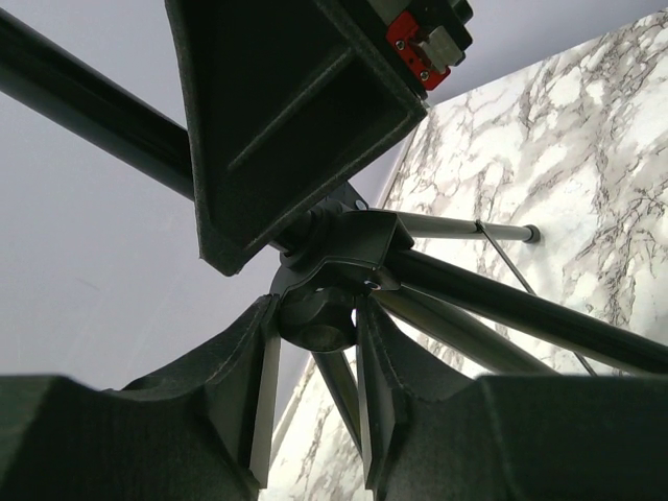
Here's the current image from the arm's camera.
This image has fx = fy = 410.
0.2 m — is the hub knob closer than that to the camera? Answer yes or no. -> yes
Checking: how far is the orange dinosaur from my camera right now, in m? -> not in view
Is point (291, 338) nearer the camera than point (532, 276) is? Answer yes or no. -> yes
